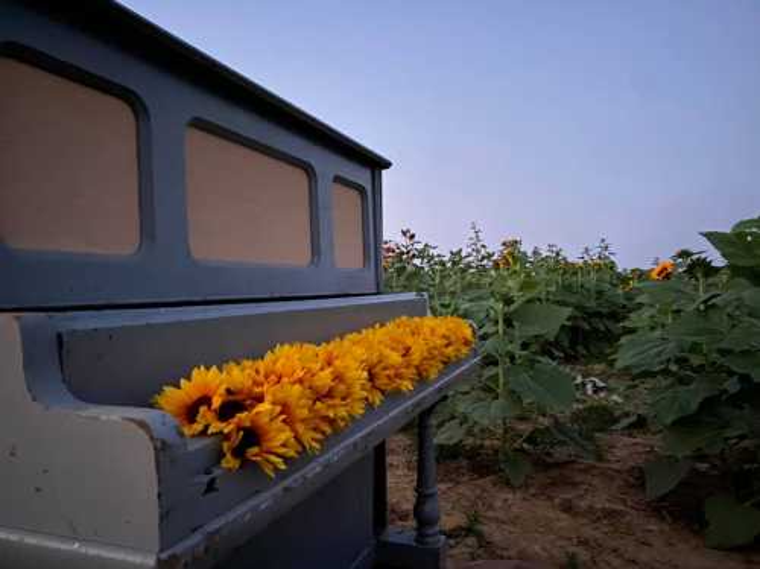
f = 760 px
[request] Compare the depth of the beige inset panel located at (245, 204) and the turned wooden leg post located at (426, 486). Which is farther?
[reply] Seen from the camera, of the beige inset panel located at (245, 204) and the turned wooden leg post located at (426, 486) the further one is the turned wooden leg post.
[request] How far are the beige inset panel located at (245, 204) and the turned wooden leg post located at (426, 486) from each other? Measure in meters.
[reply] The 3D distance between the beige inset panel located at (245, 204) and the turned wooden leg post located at (426, 486) comes to 1.50 metres.
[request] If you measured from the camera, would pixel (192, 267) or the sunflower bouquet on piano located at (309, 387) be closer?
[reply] Between the sunflower bouquet on piano located at (309, 387) and pixel (192, 267), the nearer to the camera turns out to be the sunflower bouquet on piano located at (309, 387).
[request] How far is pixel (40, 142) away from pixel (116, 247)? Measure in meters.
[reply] The vector from pixel (40, 142) to pixel (116, 247) has a length of 0.28 metres.
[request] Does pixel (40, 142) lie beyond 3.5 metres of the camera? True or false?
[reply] false
